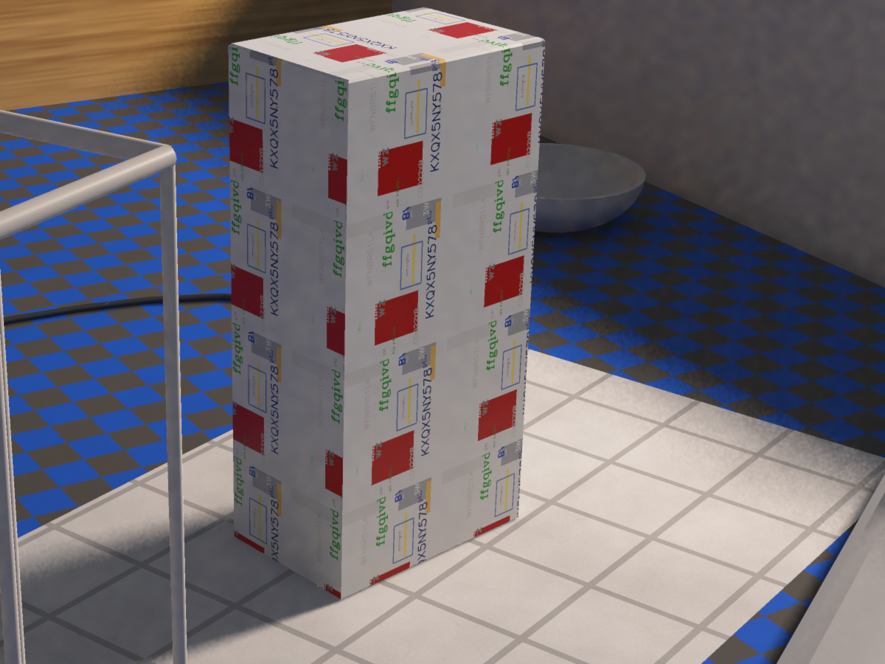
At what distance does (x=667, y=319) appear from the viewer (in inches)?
34.15

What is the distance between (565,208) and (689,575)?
0.330 metres

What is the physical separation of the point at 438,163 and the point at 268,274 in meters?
0.068

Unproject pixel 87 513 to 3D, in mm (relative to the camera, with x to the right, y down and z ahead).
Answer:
(-131, 67, 673)

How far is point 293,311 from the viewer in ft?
1.971

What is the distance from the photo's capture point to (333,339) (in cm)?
58.9

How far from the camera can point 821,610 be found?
0.593 meters

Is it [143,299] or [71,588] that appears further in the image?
[143,299]

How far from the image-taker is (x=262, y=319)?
61.4 centimetres

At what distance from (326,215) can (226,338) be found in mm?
263

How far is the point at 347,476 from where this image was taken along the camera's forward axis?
606mm

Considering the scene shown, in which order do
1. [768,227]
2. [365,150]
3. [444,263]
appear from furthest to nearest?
[768,227] → [444,263] → [365,150]

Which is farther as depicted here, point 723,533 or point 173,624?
point 723,533

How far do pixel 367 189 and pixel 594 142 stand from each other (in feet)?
1.834

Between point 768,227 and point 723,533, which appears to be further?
point 768,227

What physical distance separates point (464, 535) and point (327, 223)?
0.470 feet

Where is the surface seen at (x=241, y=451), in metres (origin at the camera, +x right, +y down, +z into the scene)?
(-0.071, 0.042, 0.643)

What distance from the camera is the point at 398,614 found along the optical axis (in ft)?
2.021

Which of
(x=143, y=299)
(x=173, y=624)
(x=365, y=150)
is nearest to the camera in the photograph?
(x=173, y=624)

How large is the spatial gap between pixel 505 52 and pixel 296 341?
0.384 feet

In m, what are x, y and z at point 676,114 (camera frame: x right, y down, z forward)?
(0.134, -0.124, 1.045)

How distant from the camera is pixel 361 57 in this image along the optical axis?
1.899 ft

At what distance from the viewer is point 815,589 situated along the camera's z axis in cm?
64.1
